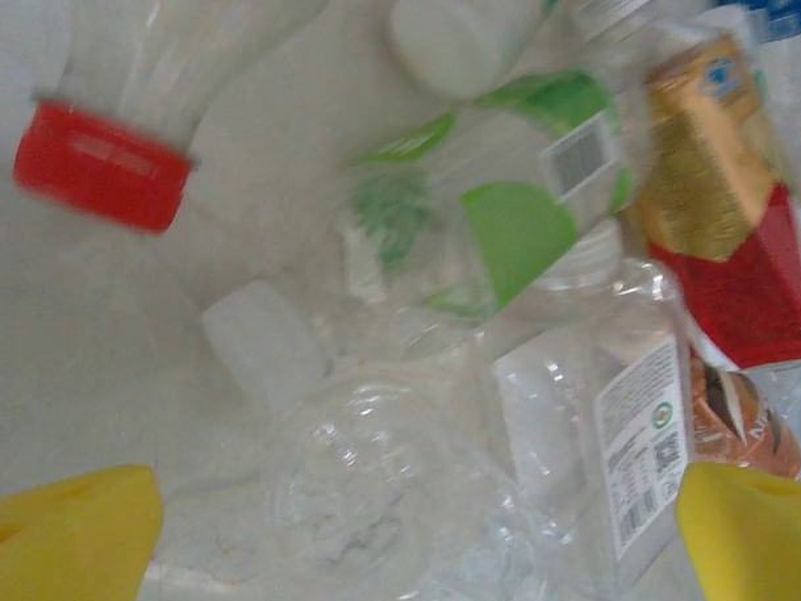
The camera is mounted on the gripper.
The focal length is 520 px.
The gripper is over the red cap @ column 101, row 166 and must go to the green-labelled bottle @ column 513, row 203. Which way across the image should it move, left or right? right
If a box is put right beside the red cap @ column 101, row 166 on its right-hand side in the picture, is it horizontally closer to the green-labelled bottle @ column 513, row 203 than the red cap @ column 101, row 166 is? yes
